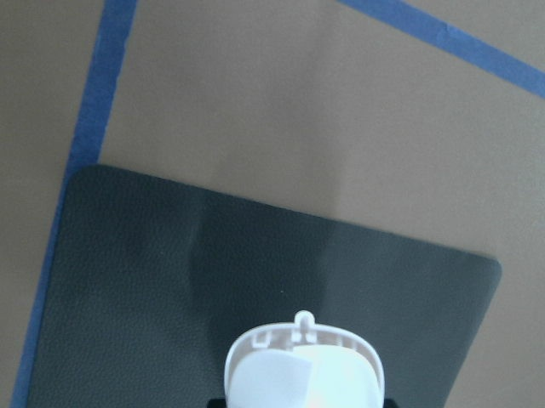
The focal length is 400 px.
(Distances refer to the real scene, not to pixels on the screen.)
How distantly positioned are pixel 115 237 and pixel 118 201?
15 mm

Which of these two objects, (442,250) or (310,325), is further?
(442,250)

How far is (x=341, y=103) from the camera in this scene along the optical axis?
160 mm

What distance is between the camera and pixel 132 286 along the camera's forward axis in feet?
0.527

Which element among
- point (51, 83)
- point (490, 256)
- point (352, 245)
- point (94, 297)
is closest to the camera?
point (51, 83)

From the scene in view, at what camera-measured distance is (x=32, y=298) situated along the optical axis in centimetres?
15.3

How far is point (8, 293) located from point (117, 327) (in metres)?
0.042

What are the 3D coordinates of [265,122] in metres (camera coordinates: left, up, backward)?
(0.003, 0.033, -0.155)

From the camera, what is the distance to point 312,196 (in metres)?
0.169

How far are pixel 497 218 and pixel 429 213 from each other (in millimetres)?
39

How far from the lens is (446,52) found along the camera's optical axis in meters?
0.165

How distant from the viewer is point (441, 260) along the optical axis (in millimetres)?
194

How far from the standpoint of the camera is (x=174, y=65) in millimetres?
142

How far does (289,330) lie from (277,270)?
3.6cm

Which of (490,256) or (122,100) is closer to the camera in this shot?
(122,100)

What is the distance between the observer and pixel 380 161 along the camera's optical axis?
0.563 ft

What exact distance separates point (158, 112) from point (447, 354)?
190 mm

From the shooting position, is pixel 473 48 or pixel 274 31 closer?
pixel 274 31

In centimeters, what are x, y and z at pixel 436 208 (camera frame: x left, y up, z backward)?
(-7.7, -0.1, -18.6)

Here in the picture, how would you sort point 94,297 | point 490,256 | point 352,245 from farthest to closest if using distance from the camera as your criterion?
1. point 490,256
2. point 352,245
3. point 94,297

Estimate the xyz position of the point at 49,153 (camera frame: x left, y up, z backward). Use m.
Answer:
(0.079, 0.019, -0.140)

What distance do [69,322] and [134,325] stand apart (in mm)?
25

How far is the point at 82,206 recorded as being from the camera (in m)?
0.147
